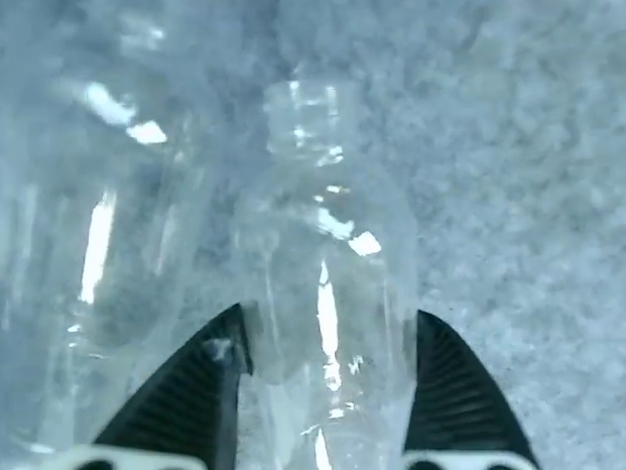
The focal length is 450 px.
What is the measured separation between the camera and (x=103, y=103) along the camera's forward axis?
0.366 feet

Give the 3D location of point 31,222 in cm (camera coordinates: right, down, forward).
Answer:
(-7.6, -0.3, 12.5)

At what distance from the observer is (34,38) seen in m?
0.106

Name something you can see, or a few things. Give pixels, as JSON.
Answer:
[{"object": "clear bottle", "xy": [325, 195]}]

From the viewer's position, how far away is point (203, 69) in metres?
0.107

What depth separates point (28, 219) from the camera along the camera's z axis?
0.125m

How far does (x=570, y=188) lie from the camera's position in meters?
0.114

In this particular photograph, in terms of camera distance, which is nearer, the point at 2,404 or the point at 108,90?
the point at 108,90

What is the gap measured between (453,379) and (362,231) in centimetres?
4.1

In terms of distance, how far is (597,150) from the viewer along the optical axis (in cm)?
10.9

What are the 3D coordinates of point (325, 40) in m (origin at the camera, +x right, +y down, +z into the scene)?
(0.003, -0.044, 0.103)

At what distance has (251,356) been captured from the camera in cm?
11.2

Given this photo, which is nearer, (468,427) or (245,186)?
(468,427)

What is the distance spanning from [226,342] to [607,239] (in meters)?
0.101

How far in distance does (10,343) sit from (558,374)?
0.166 meters

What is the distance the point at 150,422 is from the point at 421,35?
3.82 inches

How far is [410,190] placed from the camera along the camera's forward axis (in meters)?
0.116

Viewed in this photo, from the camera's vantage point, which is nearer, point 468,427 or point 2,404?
point 468,427
